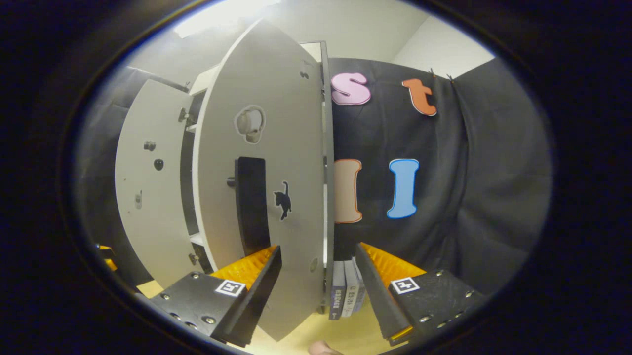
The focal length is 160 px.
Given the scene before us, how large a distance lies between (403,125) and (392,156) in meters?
0.188

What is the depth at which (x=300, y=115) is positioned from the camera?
0.816ft

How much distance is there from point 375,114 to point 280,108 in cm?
59.4

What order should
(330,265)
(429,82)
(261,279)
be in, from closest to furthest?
(261,279)
(330,265)
(429,82)

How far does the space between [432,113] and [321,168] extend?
30.18 inches

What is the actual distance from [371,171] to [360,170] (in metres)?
0.050

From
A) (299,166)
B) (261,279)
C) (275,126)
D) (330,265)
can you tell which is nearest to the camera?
(261,279)

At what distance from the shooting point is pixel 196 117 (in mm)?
437

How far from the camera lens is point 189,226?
1.416ft

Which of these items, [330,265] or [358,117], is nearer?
[330,265]

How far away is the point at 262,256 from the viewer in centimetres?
11.7

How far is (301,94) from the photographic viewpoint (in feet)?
0.814

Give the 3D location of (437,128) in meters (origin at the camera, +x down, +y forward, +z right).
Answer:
(-0.314, 0.610, 0.629)

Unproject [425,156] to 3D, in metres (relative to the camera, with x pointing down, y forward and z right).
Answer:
(-0.136, 0.631, 0.526)

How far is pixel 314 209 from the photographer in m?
0.300

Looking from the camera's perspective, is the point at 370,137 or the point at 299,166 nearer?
the point at 299,166

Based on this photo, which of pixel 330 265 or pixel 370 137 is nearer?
pixel 330 265

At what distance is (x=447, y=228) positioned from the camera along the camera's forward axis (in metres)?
0.645

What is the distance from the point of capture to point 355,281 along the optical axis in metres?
0.365

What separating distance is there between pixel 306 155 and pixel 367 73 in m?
0.752

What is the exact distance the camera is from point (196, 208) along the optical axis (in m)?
0.099

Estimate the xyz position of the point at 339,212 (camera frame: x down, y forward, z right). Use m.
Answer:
(0.162, 0.695, 0.101)

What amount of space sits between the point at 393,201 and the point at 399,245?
0.941 feet
